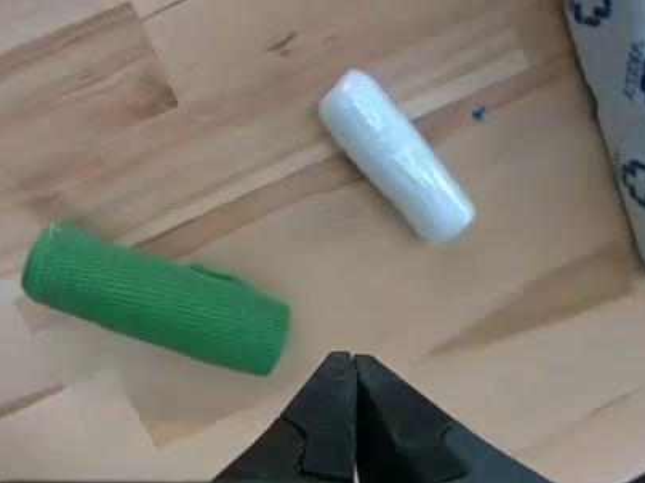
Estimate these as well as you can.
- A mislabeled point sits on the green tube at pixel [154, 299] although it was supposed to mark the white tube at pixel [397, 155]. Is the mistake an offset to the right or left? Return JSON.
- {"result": "left"}
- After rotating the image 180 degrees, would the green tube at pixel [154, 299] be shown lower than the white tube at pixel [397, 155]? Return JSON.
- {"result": "no"}
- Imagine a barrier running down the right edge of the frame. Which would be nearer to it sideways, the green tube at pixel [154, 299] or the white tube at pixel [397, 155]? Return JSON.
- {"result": "the white tube"}
